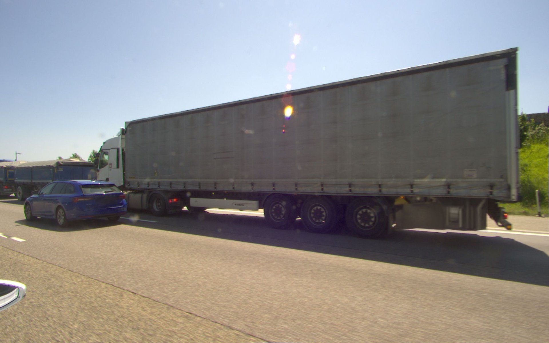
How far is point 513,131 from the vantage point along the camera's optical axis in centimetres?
553

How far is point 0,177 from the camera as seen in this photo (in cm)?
2254

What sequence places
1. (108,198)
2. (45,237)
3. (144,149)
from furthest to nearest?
(144,149), (108,198), (45,237)

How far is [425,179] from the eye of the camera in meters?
6.28

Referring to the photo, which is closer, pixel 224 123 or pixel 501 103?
pixel 501 103

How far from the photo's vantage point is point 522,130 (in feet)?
17.8

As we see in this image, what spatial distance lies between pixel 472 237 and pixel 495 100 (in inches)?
135

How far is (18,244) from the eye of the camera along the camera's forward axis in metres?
6.50

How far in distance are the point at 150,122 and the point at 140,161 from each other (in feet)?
5.57

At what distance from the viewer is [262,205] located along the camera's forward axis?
35.4ft

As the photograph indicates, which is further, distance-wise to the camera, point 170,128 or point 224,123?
point 170,128

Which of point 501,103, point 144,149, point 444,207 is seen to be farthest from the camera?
point 144,149

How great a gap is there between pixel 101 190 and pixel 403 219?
30.7 feet

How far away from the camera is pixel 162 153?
11.2 m

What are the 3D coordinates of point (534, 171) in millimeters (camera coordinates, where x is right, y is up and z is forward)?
(14673, 305, 15860)

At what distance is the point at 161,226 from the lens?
892cm

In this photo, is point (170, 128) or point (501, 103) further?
point (170, 128)

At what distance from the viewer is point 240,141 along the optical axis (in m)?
9.13

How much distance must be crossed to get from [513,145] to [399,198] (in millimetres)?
2442

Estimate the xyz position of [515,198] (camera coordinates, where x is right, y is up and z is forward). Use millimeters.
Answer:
(4702, -410, 5471)

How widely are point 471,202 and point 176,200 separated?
32.2 ft

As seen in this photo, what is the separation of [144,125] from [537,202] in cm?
1889

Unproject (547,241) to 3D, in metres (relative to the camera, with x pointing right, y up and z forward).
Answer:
(6.70, -1.53, 6.91)
